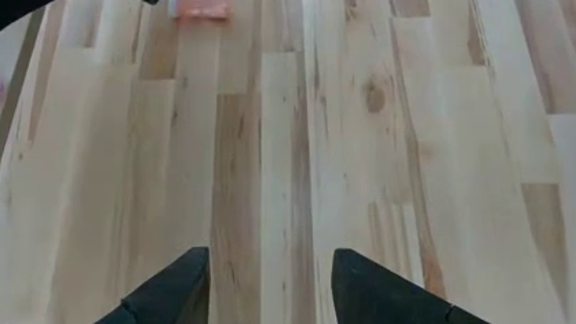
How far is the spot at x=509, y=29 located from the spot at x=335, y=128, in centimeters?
21.3 cm
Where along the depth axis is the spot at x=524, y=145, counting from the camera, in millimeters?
426 mm
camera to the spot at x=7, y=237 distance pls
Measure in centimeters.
36.7 cm
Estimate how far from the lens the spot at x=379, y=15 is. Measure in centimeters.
48.8 cm
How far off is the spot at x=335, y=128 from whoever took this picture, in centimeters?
42.7 cm
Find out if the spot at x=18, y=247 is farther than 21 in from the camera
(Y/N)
N
